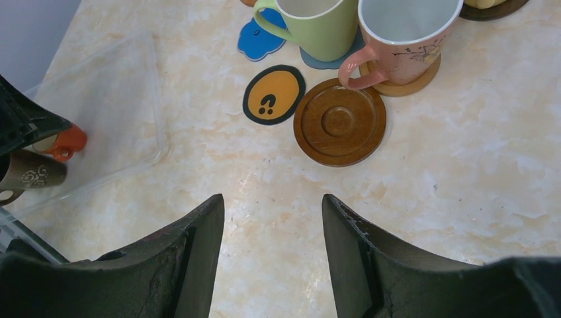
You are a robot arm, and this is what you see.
From the camera's view, if a tape measure were pulled out from the gripper to reach the pink flowered cup located at [405, 26], which way would it extend, right or left?
=> Right.
Which side edge of the image, left or right, would the pink flowered cup located at [405, 26] reach if pushed sideways along the longest route out?
=> Left.
